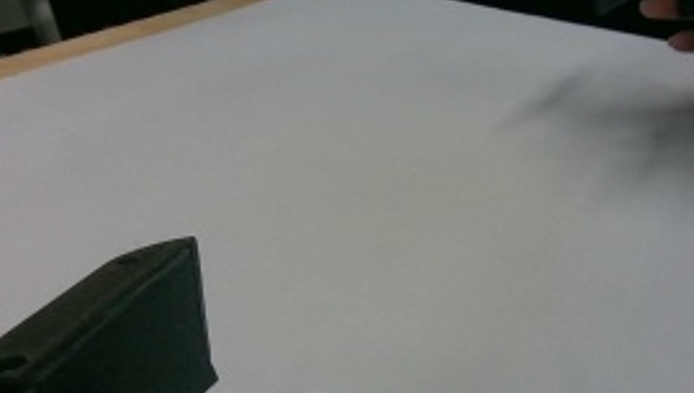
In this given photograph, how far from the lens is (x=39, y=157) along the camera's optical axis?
0.352 metres

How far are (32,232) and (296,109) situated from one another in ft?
0.593

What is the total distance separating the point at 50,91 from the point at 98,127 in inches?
2.91

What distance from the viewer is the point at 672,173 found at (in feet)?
1.066

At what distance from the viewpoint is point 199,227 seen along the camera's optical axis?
0.957 ft

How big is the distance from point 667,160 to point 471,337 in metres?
0.211

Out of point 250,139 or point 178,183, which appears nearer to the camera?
point 178,183

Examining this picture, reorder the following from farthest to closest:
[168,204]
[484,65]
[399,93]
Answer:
1. [484,65]
2. [399,93]
3. [168,204]

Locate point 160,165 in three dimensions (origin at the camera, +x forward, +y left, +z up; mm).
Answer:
(341, 105, 17)

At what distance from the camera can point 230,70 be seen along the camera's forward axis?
462 mm

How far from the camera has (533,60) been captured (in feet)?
1.593

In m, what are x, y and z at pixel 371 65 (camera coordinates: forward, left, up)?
(0.475, -0.022, 0.108)

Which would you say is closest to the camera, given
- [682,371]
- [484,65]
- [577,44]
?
[682,371]

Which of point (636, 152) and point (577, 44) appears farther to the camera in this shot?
point (577, 44)

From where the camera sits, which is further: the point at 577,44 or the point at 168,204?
the point at 577,44

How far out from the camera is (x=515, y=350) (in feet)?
0.710

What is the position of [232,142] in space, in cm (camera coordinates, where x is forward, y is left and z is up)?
(36.5, 6.9, 3.3)

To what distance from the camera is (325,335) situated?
0.748 feet

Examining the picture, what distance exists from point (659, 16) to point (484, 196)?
196 millimetres

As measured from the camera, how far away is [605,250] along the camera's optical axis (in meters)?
0.267

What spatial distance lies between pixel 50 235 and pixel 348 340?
0.160m

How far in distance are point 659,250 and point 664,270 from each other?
0.055 feet

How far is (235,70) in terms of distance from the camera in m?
0.462
